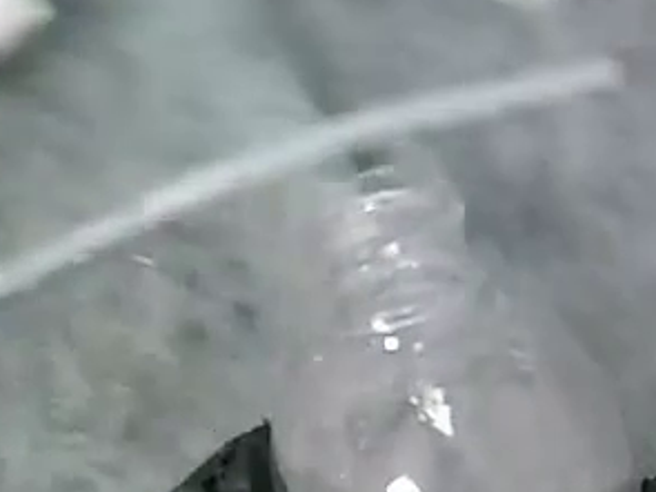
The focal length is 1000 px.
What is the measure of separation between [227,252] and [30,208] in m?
0.027

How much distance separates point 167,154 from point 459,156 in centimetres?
4.0

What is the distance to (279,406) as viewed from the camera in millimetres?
148

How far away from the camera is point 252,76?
141 millimetres

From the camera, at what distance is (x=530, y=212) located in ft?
0.470

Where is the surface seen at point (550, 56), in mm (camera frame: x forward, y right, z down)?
(140, 31, -26)

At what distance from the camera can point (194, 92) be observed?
0.464 ft

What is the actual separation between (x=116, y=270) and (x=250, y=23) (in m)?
0.039

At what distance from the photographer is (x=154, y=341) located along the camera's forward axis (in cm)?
14.9

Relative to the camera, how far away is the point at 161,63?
14.1cm

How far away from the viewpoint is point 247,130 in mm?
142

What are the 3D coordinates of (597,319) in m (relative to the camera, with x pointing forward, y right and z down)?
(0.146, 0.040, 0.011)

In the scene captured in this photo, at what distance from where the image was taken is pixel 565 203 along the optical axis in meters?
0.143

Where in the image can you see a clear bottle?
(452,437)

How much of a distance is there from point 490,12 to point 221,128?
1.58 inches
